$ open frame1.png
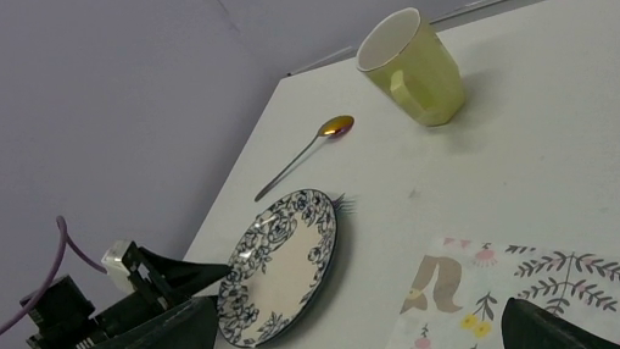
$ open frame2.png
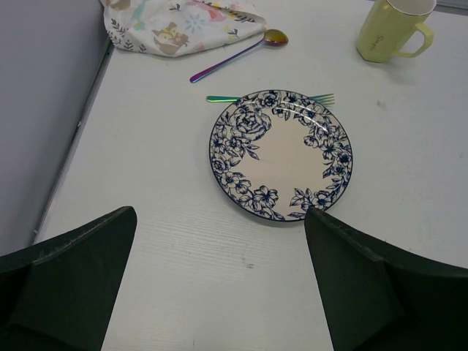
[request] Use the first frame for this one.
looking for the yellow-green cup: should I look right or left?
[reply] Right
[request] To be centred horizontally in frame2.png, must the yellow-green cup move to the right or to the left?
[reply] Left
